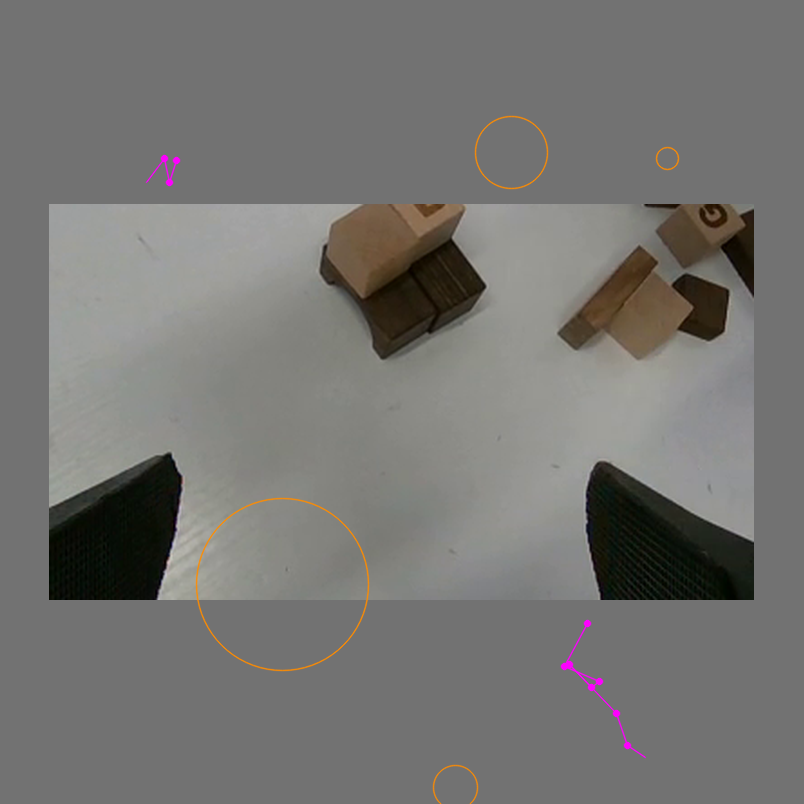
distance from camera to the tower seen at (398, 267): 34.3 cm
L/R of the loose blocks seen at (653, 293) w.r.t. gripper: Right
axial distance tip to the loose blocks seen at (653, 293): 20.1 cm
